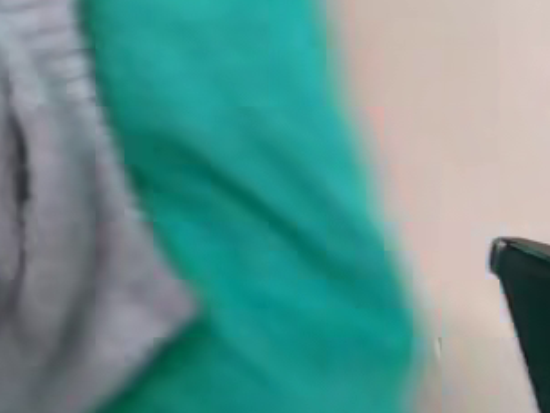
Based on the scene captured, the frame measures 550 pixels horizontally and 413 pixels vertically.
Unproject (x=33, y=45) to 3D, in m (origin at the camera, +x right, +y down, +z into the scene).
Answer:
(-0.037, -0.025, 0.105)

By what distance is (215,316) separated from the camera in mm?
112

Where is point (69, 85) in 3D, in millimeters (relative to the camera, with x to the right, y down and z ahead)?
(-31, -18, 104)

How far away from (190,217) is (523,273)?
4.9 cm

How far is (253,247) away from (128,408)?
1.33 inches

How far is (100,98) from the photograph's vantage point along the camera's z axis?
0.349ft

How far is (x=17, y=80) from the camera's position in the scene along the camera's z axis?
0.326ft

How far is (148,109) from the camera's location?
0.106 m

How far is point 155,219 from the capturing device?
0.363 feet

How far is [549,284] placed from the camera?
0.303 ft

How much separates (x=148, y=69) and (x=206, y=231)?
2.7 centimetres

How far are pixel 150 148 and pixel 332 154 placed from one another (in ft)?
0.091

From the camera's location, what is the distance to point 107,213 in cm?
10.6

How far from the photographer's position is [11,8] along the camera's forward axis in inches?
4.18

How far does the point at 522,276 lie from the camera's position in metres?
0.099

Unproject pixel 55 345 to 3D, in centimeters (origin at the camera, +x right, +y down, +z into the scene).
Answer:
(-3.3, 2.1, 10.5)

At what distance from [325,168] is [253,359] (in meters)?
0.032

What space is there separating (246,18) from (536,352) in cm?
6.2
